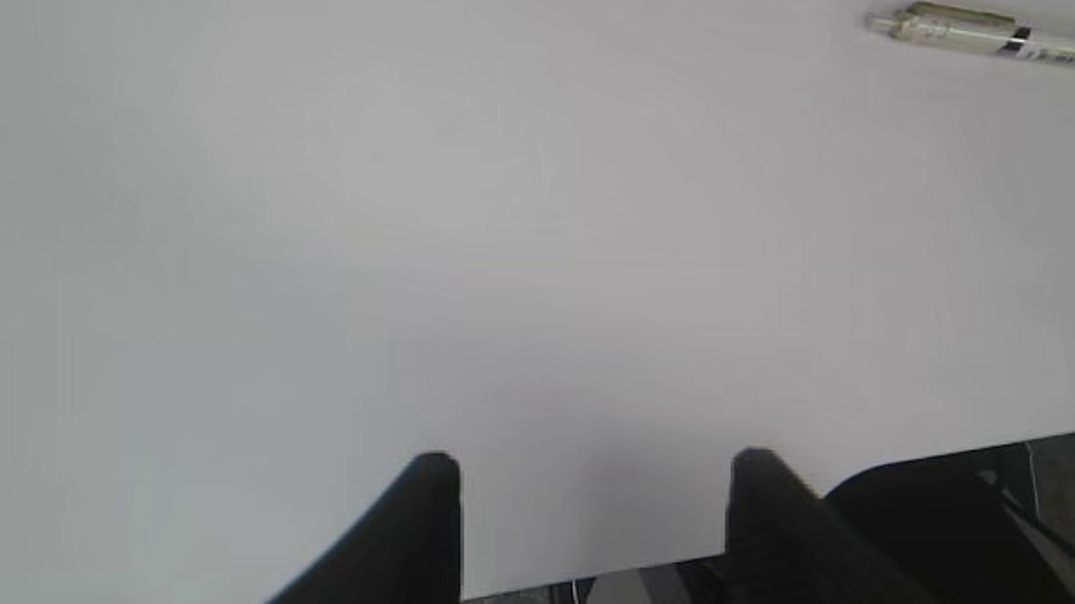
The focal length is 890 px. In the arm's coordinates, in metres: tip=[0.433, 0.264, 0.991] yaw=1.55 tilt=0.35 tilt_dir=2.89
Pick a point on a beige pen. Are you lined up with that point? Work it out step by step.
Beige pen: pixel (1014, 42)
Going straight down, the gripper lands at: (541, 344)
Gap right in the picture: about 0.183 m
Gap up in the picture: about 0.119 m
Picture right, in the arm's axes = (cos(yaw), sin(yaw)) = (cos(1.55), sin(1.55)) = (0.021, 1.000)
Picture up, in the arm's axes = (-sin(yaw), cos(yaw)) = (-1.000, 0.021)
Move = gap right * picture right + gap up * picture up = 0.183 * (0.021, 1.000) + 0.119 * (-1.000, 0.021) = (-0.115, 0.185) m
Target = tip + move = (0.433, 0.264) + (-0.115, 0.185) = (0.318, 0.449) m
Distance to move = sqrt((-0.115)^2 + 0.185^2) = 0.218 m
Lined up (within 0.02 m)? 0.218 >= 0.02, so no
